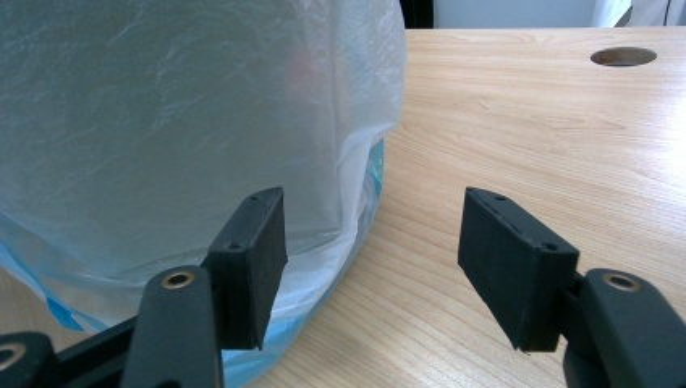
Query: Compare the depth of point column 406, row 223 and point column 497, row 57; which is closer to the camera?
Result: point column 406, row 223
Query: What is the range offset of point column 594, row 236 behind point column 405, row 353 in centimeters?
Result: about 2.5 centimeters
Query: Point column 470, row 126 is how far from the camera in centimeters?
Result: about 29.3 centimeters
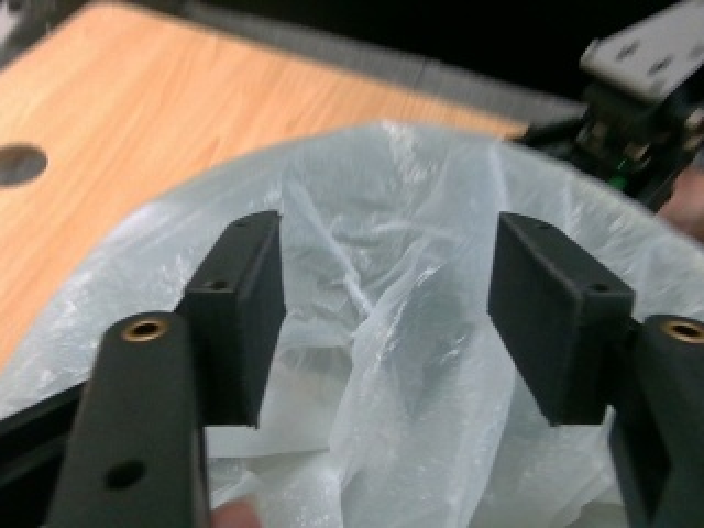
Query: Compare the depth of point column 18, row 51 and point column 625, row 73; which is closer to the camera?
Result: point column 625, row 73
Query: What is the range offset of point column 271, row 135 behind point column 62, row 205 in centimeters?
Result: about 6.9 centimeters
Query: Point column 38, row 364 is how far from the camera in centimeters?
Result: about 10.7 centimeters
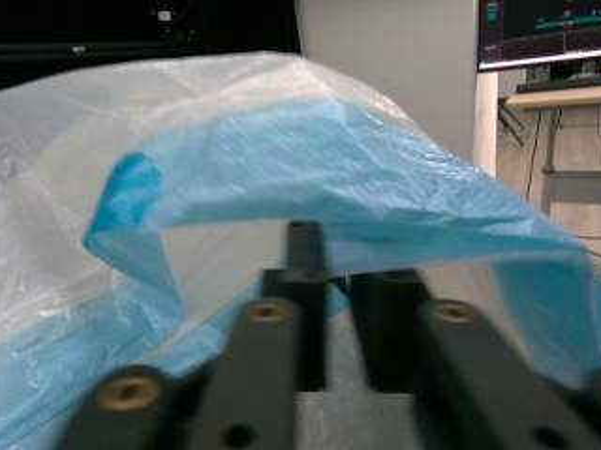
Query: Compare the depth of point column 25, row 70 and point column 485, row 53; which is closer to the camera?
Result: point column 25, row 70
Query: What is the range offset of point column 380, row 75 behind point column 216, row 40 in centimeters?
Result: about 25.4 centimeters
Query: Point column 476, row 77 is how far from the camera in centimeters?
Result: about 159.0 centimeters
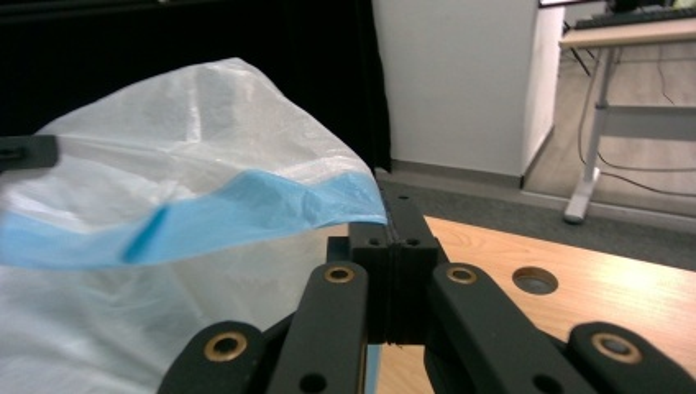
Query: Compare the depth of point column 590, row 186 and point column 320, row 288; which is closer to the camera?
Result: point column 320, row 288
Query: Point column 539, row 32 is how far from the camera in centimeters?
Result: about 152.1 centimeters
